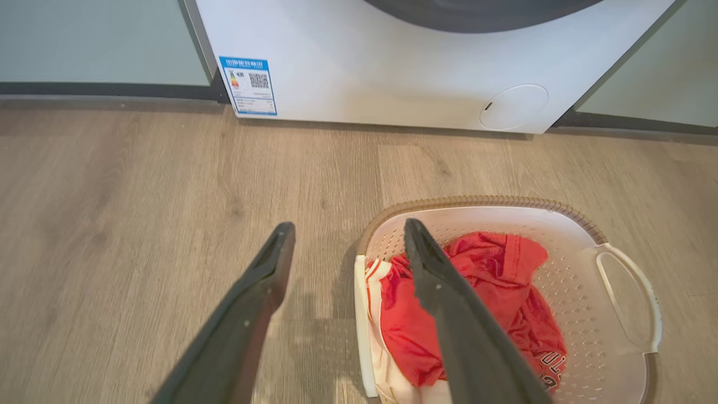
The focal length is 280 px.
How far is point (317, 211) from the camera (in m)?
0.45
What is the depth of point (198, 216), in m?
0.43
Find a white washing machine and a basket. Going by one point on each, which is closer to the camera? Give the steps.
White washing machine: at (393, 73), depth ≈ 41.0 cm
Basket: at (482, 200), depth ≈ 32.1 cm
Comparison: 32.1 < 41.0
Answer: basket
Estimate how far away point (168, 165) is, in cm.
46.5
